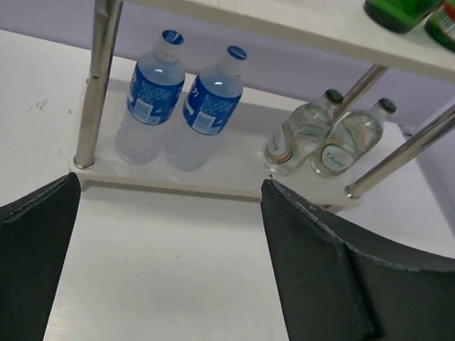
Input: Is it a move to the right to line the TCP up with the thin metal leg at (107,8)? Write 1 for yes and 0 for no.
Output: 0
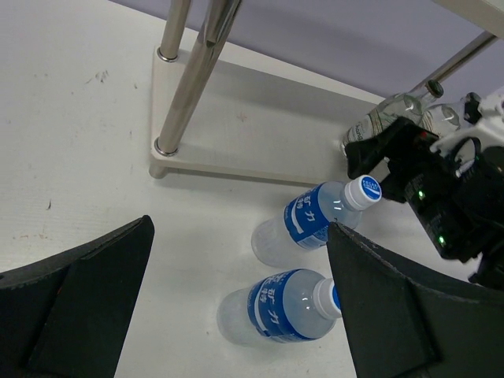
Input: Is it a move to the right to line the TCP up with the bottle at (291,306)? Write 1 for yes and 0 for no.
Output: 1
